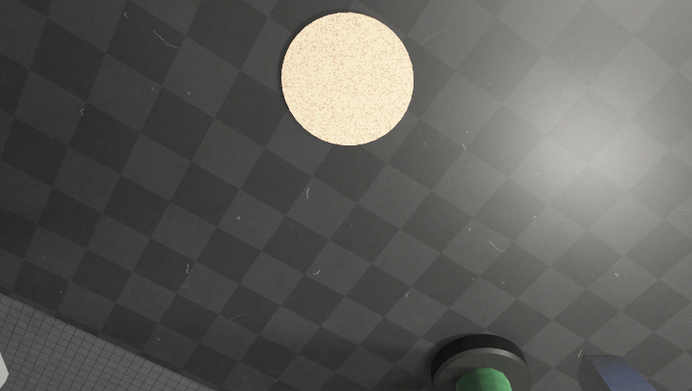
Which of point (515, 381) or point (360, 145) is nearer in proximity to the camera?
point (360, 145)

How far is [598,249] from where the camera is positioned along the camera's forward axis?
36.6 centimetres

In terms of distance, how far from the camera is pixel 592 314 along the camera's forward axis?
1.297 feet

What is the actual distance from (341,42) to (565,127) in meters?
0.170

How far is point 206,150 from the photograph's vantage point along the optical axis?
34.9 centimetres

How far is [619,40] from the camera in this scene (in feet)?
0.968

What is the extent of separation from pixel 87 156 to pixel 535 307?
0.387m

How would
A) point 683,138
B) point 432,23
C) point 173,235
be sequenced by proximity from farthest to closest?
point 173,235 → point 683,138 → point 432,23

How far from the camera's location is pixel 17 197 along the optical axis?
0.378 metres

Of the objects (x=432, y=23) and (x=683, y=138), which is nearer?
(x=432, y=23)

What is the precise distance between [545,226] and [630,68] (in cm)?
12.9

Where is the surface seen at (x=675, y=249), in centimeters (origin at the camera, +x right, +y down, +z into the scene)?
(26.7, 4.4, 36.2)

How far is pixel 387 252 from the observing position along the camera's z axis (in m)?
0.380

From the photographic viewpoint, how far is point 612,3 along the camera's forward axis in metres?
0.285

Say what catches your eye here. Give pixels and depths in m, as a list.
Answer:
- coaster [347,78]: 0.314 m

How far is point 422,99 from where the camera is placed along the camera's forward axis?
0.321 metres

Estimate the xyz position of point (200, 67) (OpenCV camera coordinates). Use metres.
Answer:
(-0.100, -0.089, 0.321)
